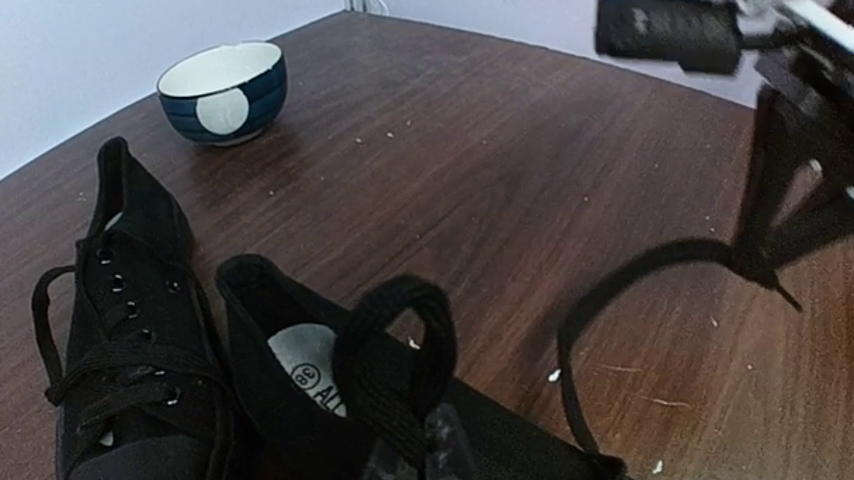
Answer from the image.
After mirroring the image top-to-bottom, is the bowl near column 222, row 96 on the right or left side?

Left

Suppose the image is cut down the middle and the two halves trade places. Would the shoe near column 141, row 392 then sit in the right-hand half?

Yes

After a quarter turn to the right, which edge would the shoe be closer to, the top or bottom?

Top

